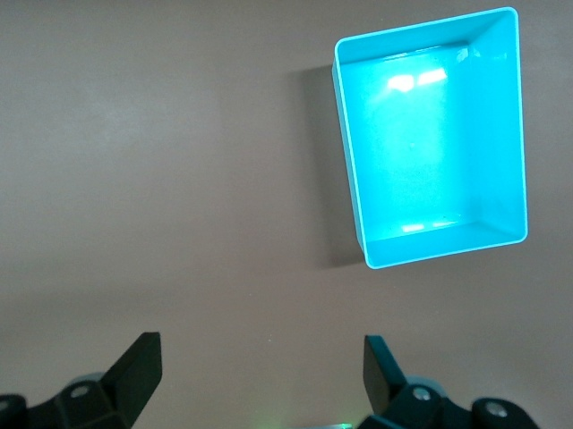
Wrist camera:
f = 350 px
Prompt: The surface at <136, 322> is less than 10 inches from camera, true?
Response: nope

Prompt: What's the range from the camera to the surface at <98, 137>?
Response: roughly 22.3 inches

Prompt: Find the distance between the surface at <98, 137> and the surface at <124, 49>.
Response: roughly 5.7 inches

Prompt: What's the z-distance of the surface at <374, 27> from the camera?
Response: roughly 21.4 inches

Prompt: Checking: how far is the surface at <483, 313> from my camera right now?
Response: roughly 25.3 inches

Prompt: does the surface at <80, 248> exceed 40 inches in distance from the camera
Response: nope

